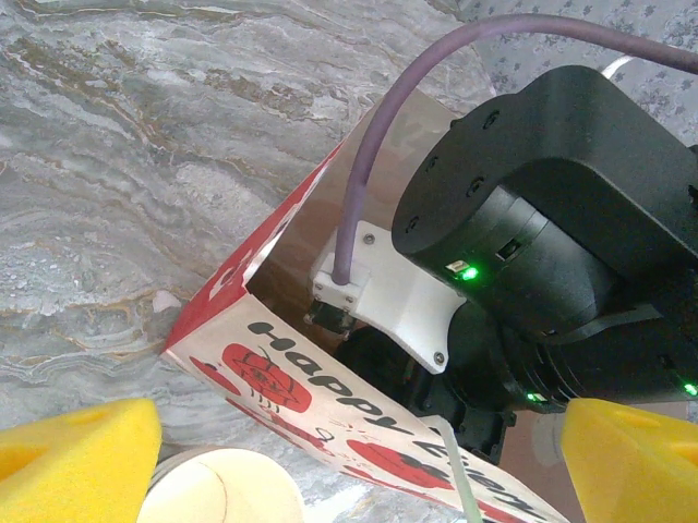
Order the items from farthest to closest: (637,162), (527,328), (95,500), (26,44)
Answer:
(26,44), (527,328), (637,162), (95,500)

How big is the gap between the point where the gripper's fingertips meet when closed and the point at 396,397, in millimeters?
119

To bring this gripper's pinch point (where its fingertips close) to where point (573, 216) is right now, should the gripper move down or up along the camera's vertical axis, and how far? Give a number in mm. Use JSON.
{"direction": "up", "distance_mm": 46}

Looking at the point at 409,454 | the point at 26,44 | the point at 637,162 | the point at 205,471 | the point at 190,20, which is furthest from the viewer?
the point at 190,20

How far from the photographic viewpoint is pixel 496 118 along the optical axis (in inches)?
4.88

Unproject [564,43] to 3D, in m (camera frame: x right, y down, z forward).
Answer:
(0.336, -0.351, 0.677)

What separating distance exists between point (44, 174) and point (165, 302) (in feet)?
0.45

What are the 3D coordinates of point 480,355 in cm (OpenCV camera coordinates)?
(5.5, 4.1, 18.7)

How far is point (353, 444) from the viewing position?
8.92 inches

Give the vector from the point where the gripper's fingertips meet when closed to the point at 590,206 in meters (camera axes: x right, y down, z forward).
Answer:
(0.055, -0.048, 0.009)

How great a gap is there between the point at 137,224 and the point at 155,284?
5.4cm

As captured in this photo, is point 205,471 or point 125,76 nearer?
point 205,471

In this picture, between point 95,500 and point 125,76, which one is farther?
point 125,76

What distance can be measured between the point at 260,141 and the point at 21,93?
20.0cm

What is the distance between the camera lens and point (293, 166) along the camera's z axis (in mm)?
457

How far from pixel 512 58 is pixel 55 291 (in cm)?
76.8

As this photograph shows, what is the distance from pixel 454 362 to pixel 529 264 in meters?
0.10

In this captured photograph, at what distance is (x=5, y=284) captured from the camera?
0.985 feet

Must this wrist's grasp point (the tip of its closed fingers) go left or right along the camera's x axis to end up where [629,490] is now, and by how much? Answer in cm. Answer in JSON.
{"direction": "right", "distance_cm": 4.5}

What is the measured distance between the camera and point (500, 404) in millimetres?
193

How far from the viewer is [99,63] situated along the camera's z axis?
381 mm

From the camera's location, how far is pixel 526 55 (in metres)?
0.73

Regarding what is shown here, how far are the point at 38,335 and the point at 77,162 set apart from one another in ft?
0.46

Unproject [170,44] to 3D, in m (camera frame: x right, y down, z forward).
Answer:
(-0.183, -0.218, 0.423)

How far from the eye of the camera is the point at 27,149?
33.2cm

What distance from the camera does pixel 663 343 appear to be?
0.13m

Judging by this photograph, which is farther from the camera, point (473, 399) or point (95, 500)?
point (473, 399)
